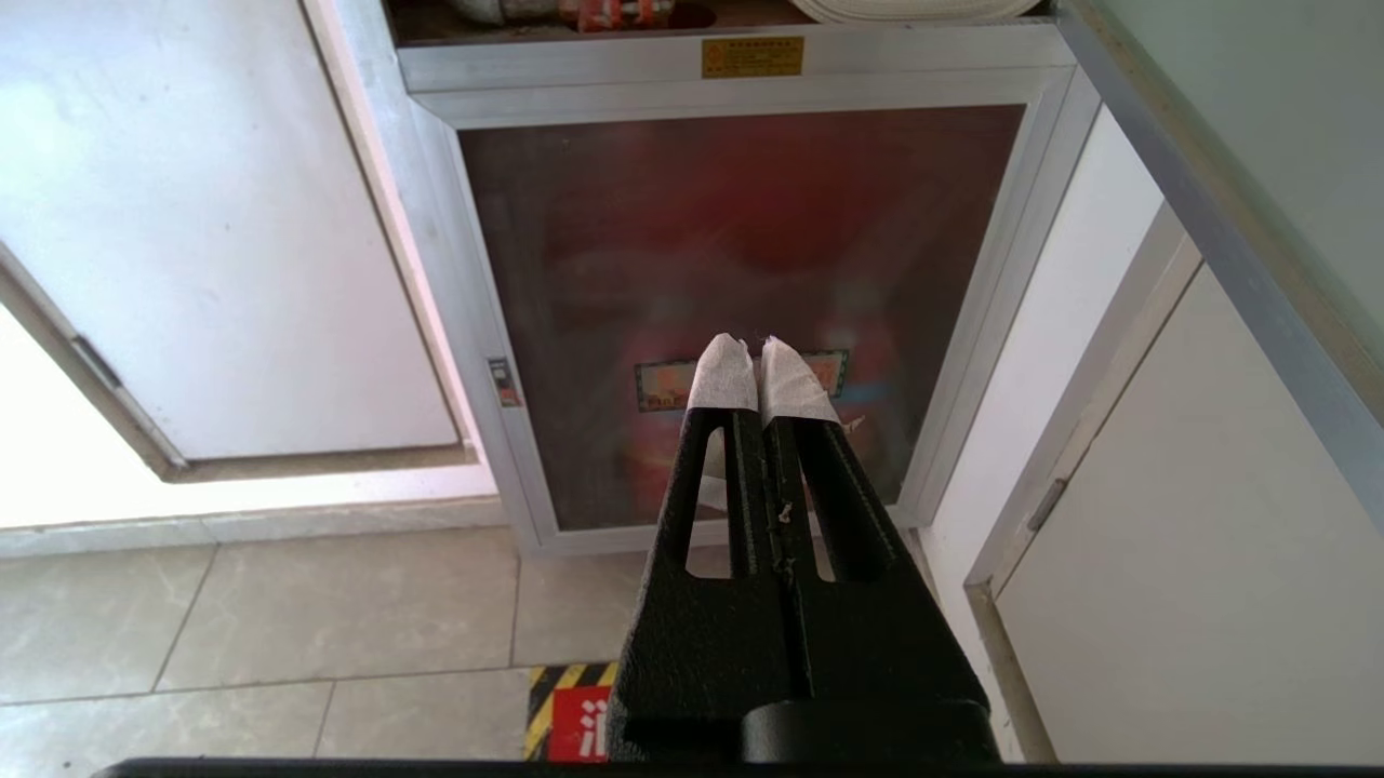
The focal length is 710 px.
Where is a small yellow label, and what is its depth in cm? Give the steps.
Position in the image: (737, 57)
Opposite edges: (701, 58), (802, 56)
Size in pixels = sqrt((802 - 701)^2 + (58 - 56)^2) = 101 px
True size ≈ 9.1 cm
Depth = focal length * true size / size in pixels = 710 * 9.1 / 101 = 64.0 cm
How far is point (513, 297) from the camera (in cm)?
80.3
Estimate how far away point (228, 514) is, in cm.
134.3
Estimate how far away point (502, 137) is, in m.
0.67
